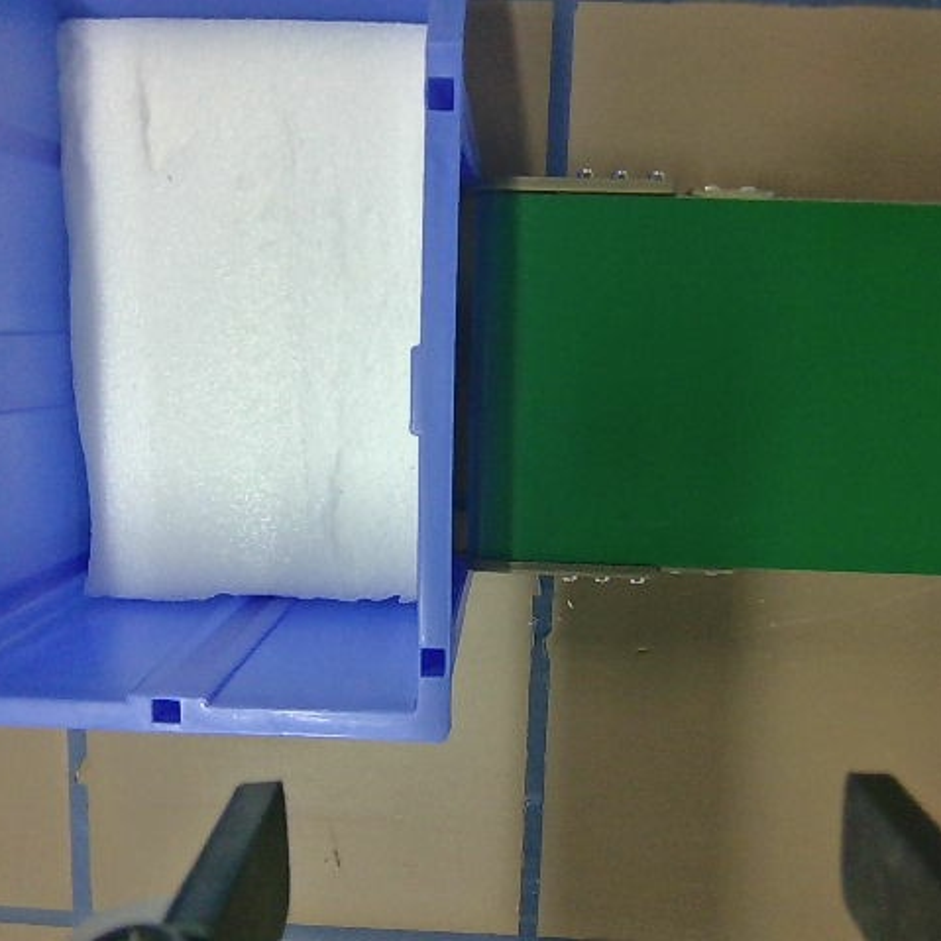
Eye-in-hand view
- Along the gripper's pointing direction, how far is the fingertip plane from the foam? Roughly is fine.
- 25 cm
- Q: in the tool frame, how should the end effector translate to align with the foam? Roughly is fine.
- 12 cm left, 17 cm up
